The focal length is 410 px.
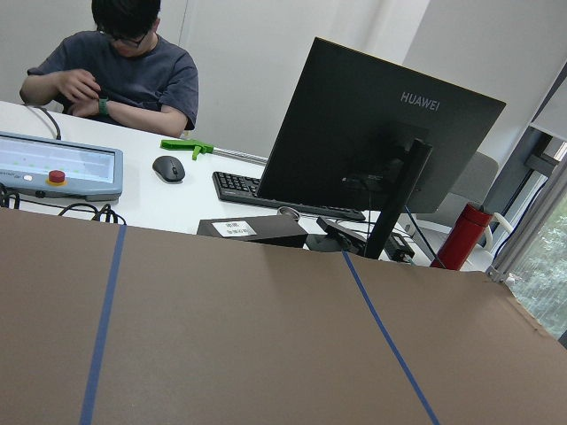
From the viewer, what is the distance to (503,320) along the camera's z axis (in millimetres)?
775

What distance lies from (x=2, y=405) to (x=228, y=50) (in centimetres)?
225.7

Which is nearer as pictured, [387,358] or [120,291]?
[120,291]

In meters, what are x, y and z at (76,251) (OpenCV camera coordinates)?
(-0.285, 0.055, 0.563)

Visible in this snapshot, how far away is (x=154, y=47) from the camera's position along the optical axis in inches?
56.94

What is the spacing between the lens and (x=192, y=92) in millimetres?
1475

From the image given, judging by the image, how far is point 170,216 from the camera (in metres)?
0.902

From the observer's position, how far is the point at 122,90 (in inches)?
55.86

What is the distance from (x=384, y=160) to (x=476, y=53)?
1.591m

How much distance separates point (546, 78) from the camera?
2227mm

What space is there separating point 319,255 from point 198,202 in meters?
0.375

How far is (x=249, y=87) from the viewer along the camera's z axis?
2.461 metres

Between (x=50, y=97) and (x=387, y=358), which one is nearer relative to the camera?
(x=387, y=358)

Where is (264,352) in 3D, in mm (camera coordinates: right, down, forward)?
(-24, 179, 517)

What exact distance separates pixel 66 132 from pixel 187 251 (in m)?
0.675

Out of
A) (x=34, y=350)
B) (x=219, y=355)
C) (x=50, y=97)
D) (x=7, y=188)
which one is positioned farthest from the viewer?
(x=50, y=97)

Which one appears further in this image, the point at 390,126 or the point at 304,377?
the point at 390,126

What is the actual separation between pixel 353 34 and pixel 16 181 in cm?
208.2

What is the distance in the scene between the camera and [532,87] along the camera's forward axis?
7.354 ft

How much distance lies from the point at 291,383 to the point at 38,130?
3.079 ft

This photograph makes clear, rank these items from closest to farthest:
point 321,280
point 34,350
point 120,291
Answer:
point 34,350 < point 120,291 < point 321,280

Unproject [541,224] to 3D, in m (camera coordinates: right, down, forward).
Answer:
(0.524, 0.027, 0.828)

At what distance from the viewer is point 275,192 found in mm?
821
